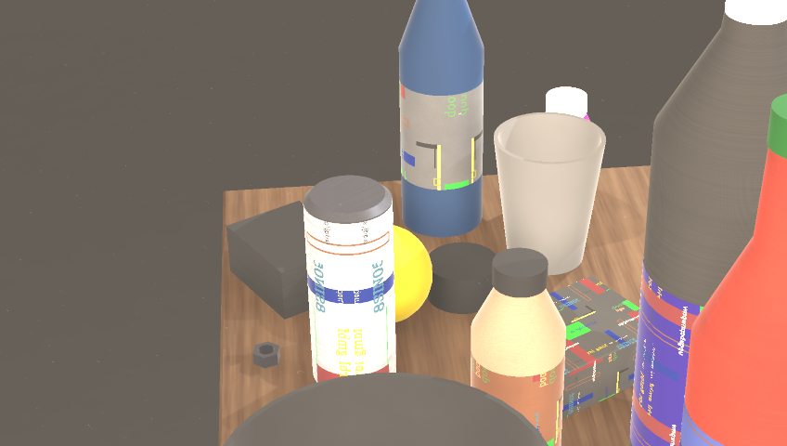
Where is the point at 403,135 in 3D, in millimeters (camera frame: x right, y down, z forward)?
(7, -63, 1089)

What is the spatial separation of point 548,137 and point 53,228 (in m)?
1.835

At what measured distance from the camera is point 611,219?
1.128 metres

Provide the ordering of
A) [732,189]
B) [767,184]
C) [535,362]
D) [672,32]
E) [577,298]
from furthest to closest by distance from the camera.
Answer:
[672,32]
[577,298]
[535,362]
[732,189]
[767,184]

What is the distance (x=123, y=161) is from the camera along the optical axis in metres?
2.973

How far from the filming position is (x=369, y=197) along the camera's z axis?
0.894 m

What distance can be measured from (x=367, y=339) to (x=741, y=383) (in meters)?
0.321

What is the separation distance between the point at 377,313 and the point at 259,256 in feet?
0.460

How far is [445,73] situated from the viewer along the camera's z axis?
3.422ft

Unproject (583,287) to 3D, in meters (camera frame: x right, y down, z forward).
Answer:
(0.124, 0.042, 0.986)

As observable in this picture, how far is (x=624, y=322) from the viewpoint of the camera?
3.119ft

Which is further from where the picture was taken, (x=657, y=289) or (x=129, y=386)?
(x=129, y=386)

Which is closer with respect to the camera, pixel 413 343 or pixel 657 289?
pixel 657 289

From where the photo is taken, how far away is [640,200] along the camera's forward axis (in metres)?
1.151

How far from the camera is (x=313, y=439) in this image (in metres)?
0.815

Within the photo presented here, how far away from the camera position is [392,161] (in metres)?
2.951

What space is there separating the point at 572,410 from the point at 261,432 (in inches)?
8.87
